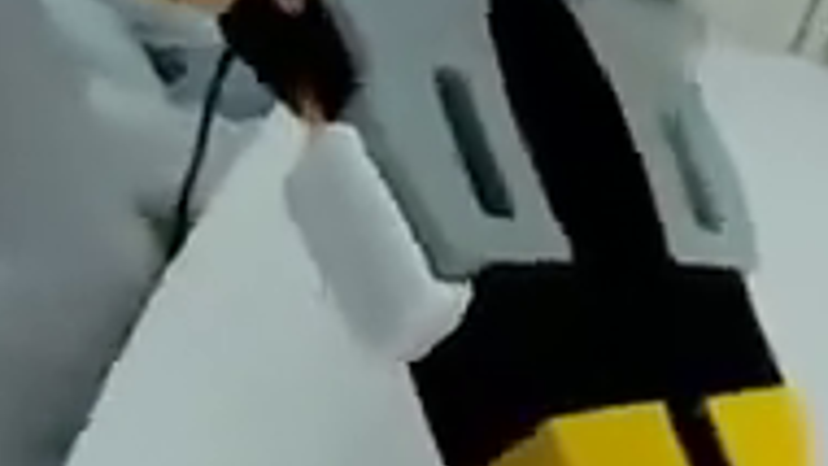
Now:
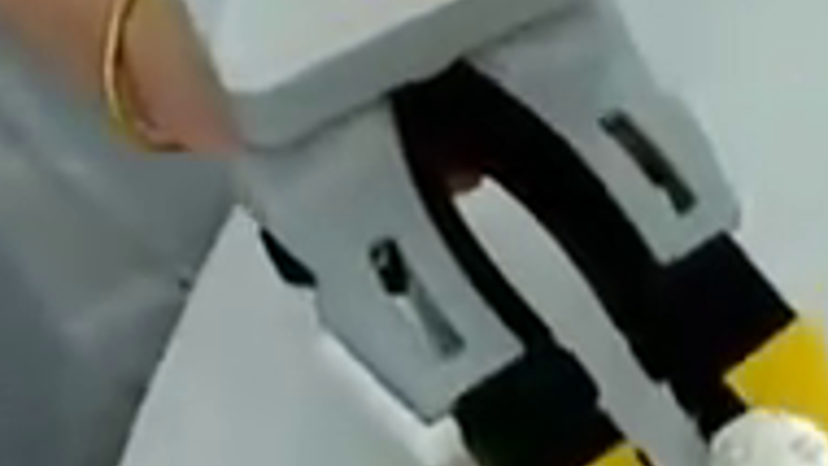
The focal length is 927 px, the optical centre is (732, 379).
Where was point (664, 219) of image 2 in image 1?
moved
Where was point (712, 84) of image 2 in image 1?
hidden
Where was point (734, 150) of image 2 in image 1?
hidden
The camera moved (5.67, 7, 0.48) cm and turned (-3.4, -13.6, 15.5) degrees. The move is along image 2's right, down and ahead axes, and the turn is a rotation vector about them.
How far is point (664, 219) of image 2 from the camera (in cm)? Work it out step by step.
Same point in image 1: it moved, so can't triangulate
Estimated depth ≈ 16.8 cm
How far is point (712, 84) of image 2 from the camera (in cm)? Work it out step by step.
Same point in image 1: hidden, so can't triangulate
Estimated depth ≈ 33.2 cm
